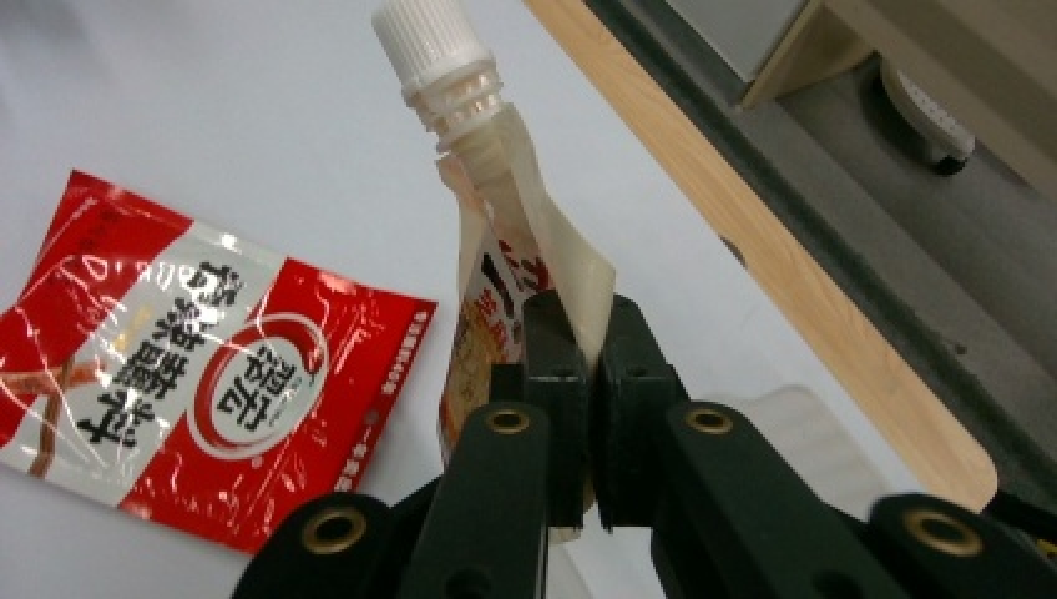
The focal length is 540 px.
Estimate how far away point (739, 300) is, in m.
0.395
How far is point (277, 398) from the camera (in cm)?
29.1
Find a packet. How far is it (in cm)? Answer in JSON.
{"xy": [208, 363], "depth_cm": 29.3}
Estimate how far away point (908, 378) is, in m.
0.418
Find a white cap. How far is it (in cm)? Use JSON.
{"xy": [425, 31], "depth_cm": 8.8}
